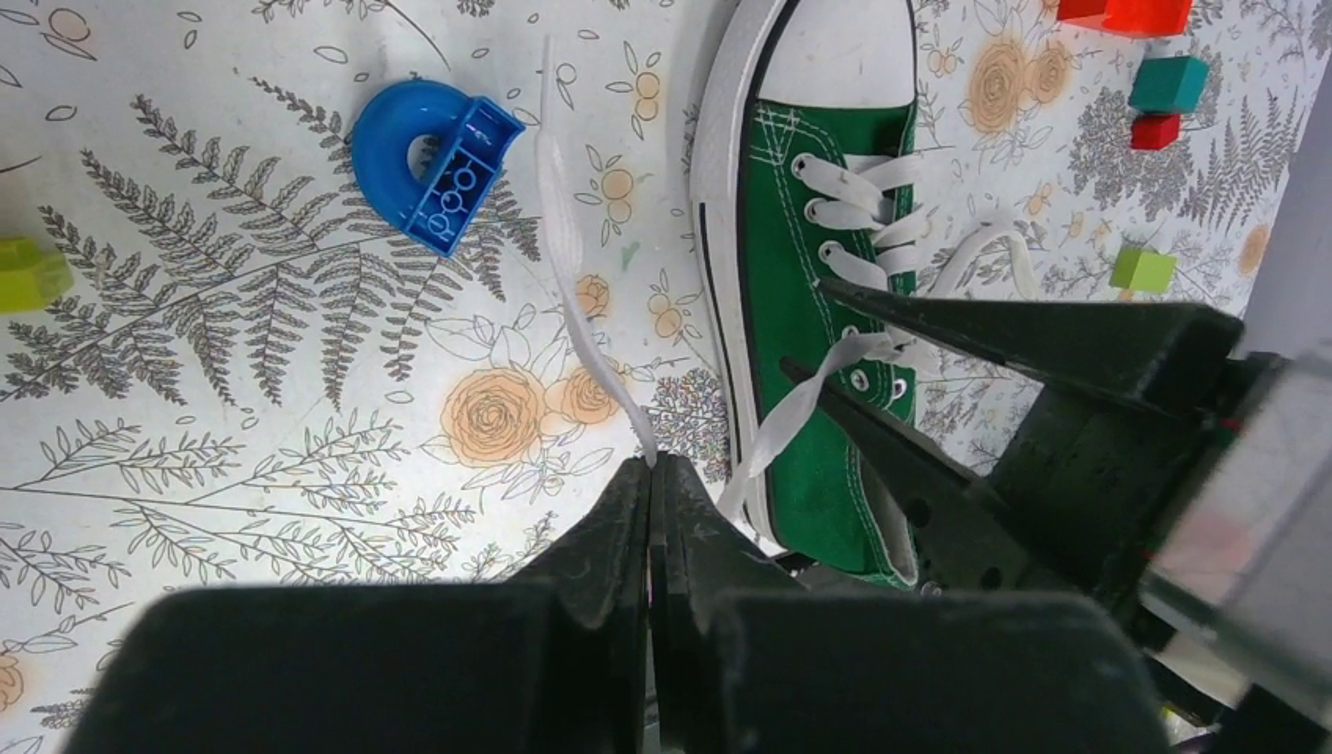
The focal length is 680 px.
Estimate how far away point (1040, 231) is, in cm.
38.9
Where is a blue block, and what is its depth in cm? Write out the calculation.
Position in the image: (1172, 77)
Opposite edges: (1169, 58), (1169, 112)
Span in the image = 112 - 58 = 54 px
Real span: about 2.9 cm
Depth = focal length * real span / span in the image = 680 * 2.9 / 54 = 36.5 cm
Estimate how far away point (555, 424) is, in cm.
27.2
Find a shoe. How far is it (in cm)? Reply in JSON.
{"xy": [806, 165], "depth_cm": 24.2}
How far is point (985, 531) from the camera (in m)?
0.16
